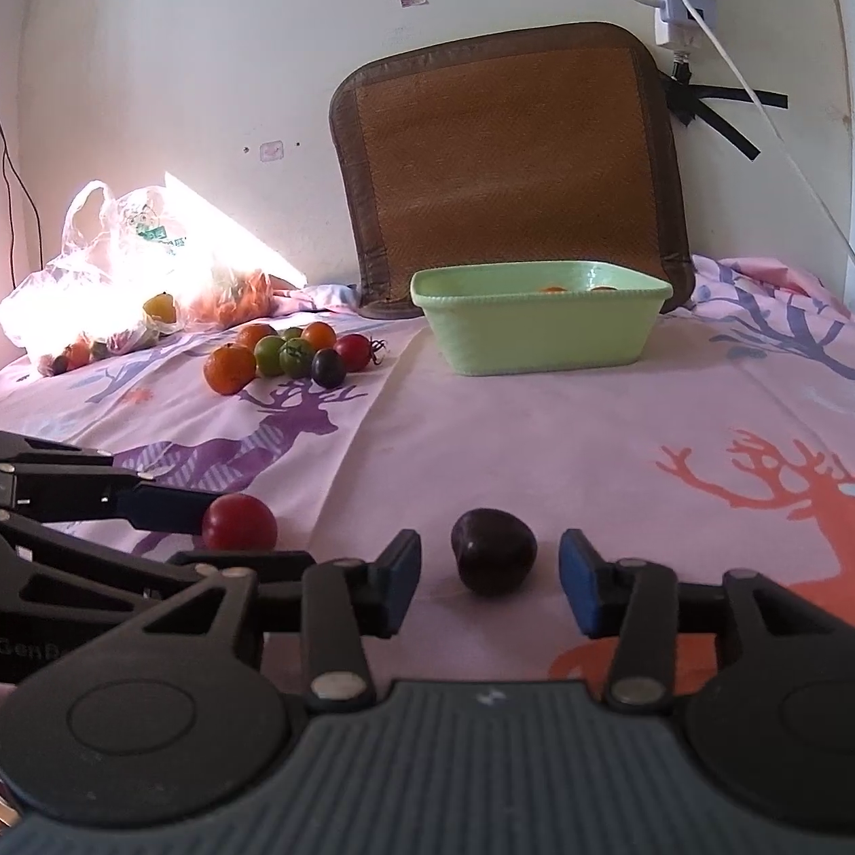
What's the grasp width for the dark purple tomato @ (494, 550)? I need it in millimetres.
A grasp on the dark purple tomato @ (494, 550) requires a jaw opening of about 24mm.
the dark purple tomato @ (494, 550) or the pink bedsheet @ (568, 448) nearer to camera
Looking at the dark purple tomato @ (494, 550) and the pink bedsheet @ (568, 448), the camera sits closer to the dark purple tomato.
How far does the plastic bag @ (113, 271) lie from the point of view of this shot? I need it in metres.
Looking through the camera, the plastic bag @ (113, 271) is about 0.485m away.
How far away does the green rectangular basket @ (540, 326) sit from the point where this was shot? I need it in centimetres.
The depth of the green rectangular basket @ (540, 326) is 29.6cm.
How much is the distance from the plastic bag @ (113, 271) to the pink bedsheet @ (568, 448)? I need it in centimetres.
The segment joining the plastic bag @ (113, 271) and the pink bedsheet @ (568, 448) has a length of 59.8cm.
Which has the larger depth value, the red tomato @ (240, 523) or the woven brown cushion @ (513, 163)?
From the camera's viewpoint, the farther of the red tomato @ (240, 523) and the woven brown cushion @ (513, 163) is the woven brown cushion.
